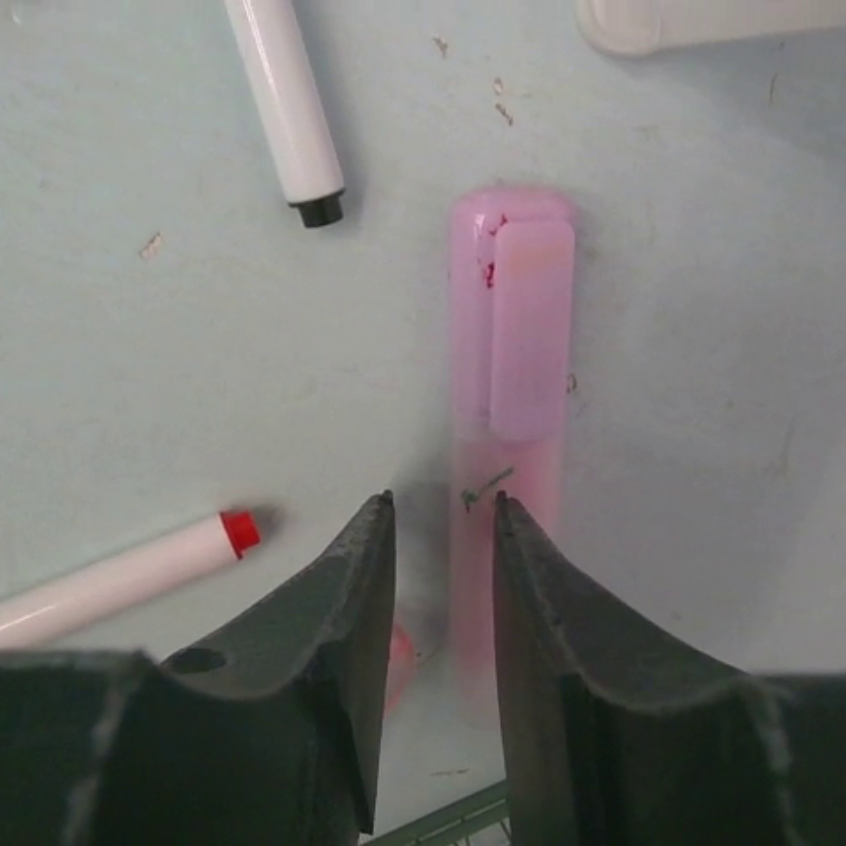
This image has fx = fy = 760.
The pink highlighter @ column 512, row 233 is positioned to the gripper's right.
The axial distance from the jaws to the pink highlighter @ column 512, row 233 is 2.4 centimetres.
